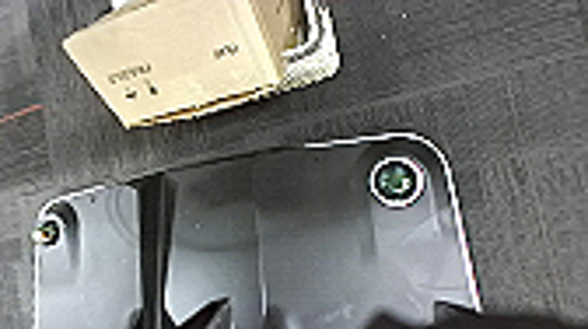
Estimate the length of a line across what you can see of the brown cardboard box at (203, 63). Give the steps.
Real span ≈ 27.6 cm
Edge pixels: (78, 63), (281, 63)
Span in pixels = 281 - 78 = 203 px
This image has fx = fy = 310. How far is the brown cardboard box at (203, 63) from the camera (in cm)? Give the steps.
Distance from the camera = focal length · real span / span in pixels = 310 · 27.6 / 203 = 42.1 cm
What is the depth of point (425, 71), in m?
0.573
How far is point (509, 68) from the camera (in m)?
0.530
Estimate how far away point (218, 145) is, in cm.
71.5
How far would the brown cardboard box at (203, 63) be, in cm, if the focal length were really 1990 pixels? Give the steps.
Distance from the camera = focal length · real span / span in pixels = 1990 · 27.6 / 203 = 270.6 cm
